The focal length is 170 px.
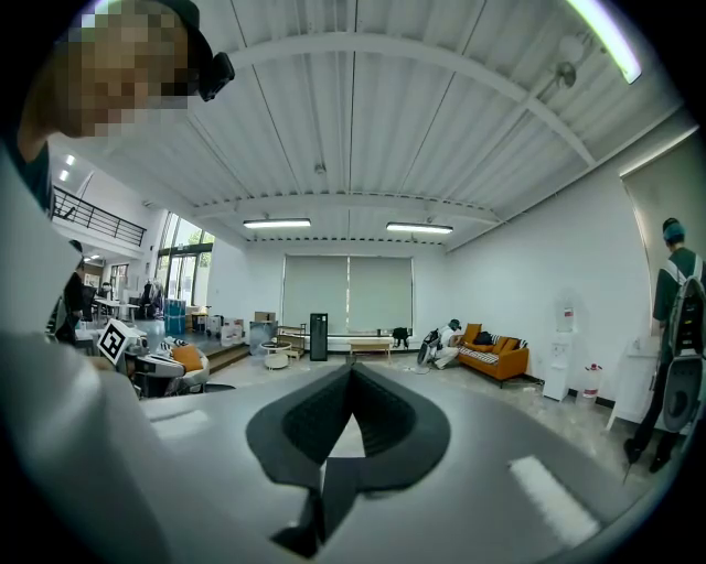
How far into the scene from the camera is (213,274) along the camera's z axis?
14.079 ft

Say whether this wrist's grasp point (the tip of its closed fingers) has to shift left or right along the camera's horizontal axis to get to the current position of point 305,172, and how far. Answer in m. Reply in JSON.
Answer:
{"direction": "left", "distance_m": 0.603}

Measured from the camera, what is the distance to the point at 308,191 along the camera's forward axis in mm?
2332

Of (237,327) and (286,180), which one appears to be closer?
(286,180)

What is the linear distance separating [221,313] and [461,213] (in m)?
6.372

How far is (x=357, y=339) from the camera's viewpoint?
4.163m

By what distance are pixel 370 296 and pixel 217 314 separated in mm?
4547

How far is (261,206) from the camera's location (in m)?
2.386

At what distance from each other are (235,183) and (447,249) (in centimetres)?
513.0

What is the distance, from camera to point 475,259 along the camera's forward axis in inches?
131.04

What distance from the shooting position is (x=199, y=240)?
4.652m

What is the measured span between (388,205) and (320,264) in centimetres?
267.9

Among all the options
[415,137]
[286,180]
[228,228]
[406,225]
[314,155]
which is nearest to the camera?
[415,137]

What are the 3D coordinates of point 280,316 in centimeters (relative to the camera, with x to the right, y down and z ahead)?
(-192.0, 92.4, 429.9)

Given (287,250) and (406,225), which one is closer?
(406,225)

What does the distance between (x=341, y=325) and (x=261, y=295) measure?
93.31 inches

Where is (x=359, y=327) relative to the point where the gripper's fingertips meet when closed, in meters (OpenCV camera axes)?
(0.225, 1.168, 4.323)

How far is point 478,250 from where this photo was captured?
324.7 cm

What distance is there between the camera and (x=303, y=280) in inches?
176.65

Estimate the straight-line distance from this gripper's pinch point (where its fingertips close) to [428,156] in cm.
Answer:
231.9

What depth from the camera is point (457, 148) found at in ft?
4.470

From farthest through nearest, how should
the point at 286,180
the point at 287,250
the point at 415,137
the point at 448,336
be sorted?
the point at 287,250 → the point at 448,336 → the point at 286,180 → the point at 415,137

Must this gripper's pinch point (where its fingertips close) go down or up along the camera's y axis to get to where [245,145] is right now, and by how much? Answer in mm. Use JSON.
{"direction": "up", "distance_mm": 1608}

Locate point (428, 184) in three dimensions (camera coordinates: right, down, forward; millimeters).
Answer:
(1119, -1427, 2070)

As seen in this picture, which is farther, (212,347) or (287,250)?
(287,250)

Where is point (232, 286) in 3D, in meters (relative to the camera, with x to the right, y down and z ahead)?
(-3.494, 0.116, 4.290)

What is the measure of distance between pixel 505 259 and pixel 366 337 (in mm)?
3708
